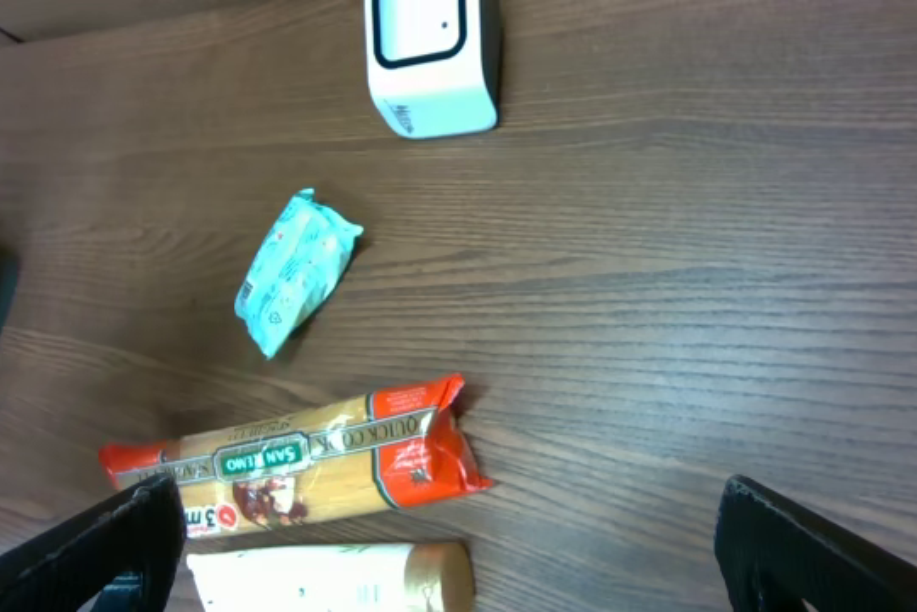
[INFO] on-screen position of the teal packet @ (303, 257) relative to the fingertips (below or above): above
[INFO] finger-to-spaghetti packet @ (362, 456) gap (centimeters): 27.5
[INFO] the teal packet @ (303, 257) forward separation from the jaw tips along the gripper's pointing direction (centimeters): 33.9
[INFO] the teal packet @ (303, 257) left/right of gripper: left
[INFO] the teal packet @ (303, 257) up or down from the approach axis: down
